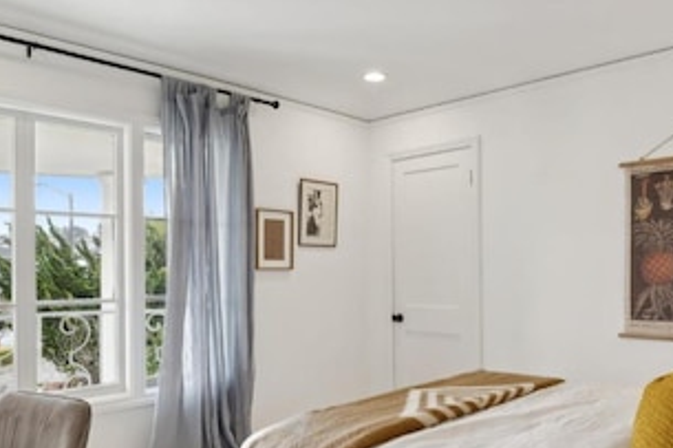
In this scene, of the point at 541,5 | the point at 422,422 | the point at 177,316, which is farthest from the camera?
the point at 177,316

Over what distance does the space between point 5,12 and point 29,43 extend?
0.21m

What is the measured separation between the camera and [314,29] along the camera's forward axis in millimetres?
3273

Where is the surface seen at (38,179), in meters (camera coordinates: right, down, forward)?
(-1.61, -0.22, 3.42)

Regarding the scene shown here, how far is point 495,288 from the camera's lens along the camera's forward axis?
160 inches

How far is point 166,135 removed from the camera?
3.69 meters

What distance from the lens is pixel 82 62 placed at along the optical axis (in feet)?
11.5

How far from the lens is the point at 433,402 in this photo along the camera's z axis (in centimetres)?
227

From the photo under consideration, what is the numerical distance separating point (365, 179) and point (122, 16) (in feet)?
7.55

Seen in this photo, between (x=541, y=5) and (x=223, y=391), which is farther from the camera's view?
(x=223, y=391)

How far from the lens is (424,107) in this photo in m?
4.62

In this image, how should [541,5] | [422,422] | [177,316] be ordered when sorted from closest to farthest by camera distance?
1. [422,422]
2. [541,5]
3. [177,316]

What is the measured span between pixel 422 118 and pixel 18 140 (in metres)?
2.71

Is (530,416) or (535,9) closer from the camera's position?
(530,416)

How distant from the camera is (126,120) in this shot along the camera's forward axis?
368cm

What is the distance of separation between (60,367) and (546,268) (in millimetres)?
2994

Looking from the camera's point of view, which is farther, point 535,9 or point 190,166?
point 190,166

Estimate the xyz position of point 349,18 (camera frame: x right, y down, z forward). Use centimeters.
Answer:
(8, -101, 314)

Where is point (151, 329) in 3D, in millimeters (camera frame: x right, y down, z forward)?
(-1135, 673, 3731)

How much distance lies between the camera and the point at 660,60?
11.2 feet

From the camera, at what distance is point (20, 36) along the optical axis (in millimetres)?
3309

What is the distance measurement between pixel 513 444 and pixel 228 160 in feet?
9.09

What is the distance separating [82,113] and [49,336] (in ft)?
4.11
